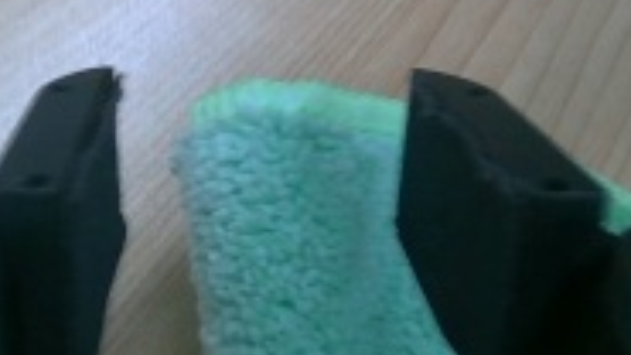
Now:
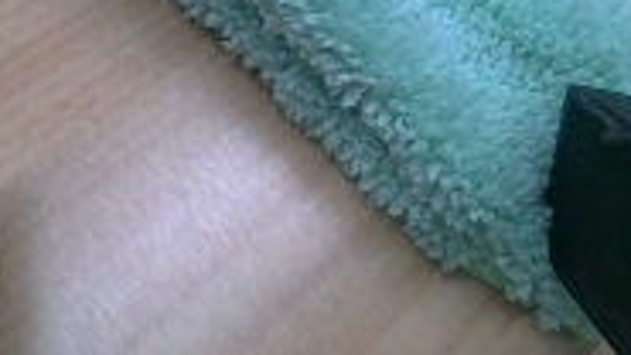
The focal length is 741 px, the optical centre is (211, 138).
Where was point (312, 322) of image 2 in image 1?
out of view
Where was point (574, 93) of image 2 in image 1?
on the gripper
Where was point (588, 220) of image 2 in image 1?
on the gripper
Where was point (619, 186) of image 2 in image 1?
on the gripper
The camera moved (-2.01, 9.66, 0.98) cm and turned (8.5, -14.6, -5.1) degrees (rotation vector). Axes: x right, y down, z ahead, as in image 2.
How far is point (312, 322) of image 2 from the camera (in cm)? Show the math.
Same point in image 1: out of view, so can't triangulate
Depth by eye ≈ 10.1 cm
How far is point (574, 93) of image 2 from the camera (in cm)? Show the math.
Same point in image 1: it moves with the camera, so can't triangulate
Depth by eye ≈ 8.6 cm
